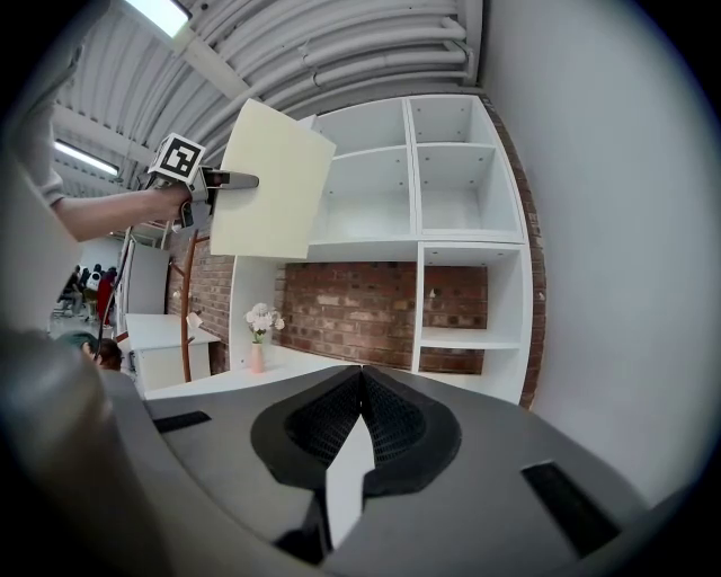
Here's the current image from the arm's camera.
Please tell me the depth of the surface at column 400, row 179 as seen from the camera. [millimetres] Just the number. -> 608
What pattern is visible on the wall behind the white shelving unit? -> Red brickwork
How far back from the lens is the surface at column 312, row 149 in millimetres? Just the number. -> 330
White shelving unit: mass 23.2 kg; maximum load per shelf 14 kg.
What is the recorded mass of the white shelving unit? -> 23.2 kg
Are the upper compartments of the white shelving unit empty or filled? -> Empty
camera to the surface at column 319, row 304 longer than camera to the flower vase located at column 258, row 357? (yes/no) -> yes
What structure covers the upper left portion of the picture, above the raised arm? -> A ceiling
Not the pixel distance, the real one: how far is the surface at column 400, row 179 from the flower vase located at column 258, row 357 in millimetres? Just the number. -> 935
